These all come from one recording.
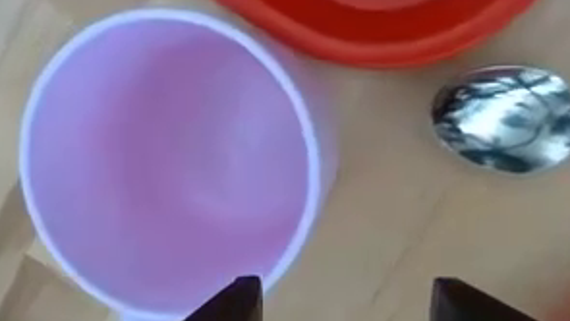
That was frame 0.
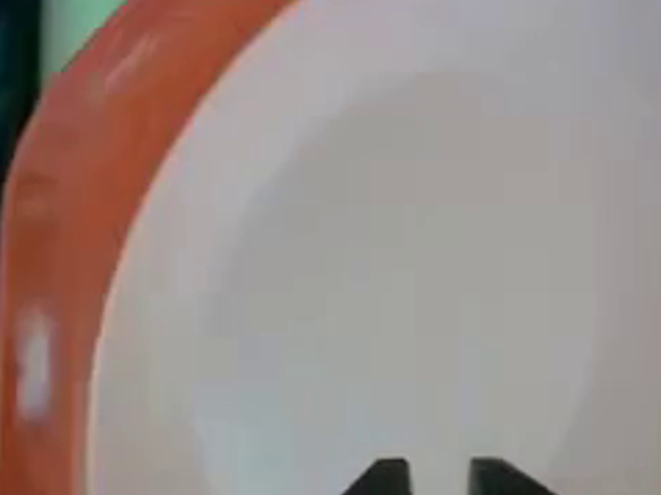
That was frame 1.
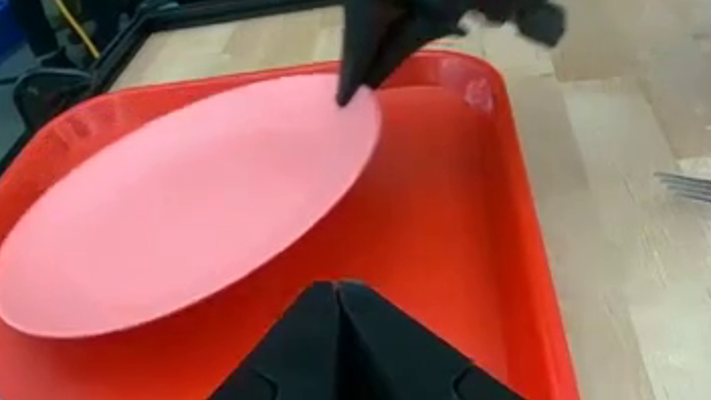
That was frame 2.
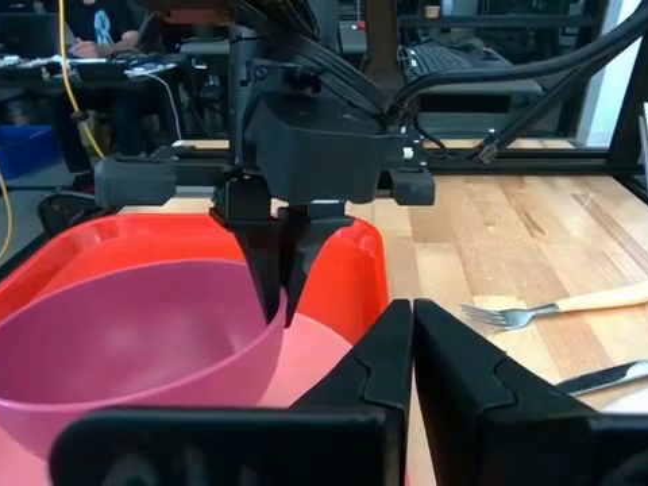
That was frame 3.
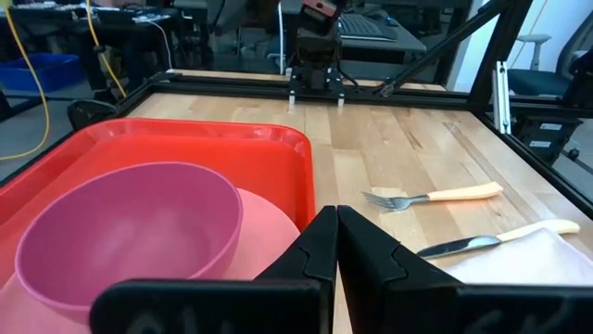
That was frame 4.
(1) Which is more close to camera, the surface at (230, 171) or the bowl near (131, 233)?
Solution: The bowl near (131, 233).
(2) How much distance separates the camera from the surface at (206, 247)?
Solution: Around 29.0 cm.
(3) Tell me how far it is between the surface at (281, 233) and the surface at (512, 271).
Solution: Around 23.7 cm.
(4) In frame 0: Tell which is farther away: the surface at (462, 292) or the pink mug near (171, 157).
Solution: The pink mug near (171, 157).
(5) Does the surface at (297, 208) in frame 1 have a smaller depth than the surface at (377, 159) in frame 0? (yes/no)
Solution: No.
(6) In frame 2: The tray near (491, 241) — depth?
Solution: Around 35.9 cm.
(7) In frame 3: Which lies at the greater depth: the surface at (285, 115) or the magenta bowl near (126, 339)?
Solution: The magenta bowl near (126, 339).
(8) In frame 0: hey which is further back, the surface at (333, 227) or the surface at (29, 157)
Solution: The surface at (333, 227).
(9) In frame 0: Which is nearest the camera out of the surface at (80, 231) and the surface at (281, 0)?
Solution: The surface at (80, 231).
